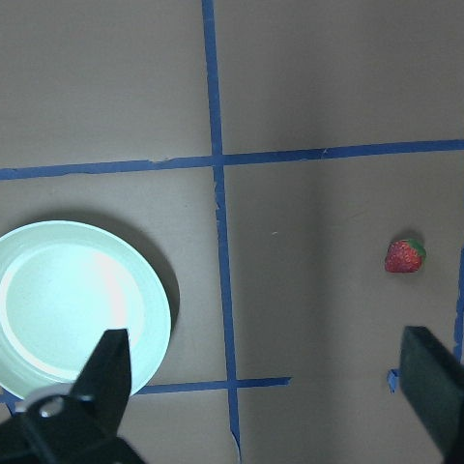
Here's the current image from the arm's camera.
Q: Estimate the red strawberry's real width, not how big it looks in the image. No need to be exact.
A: approx. 34 millimetres
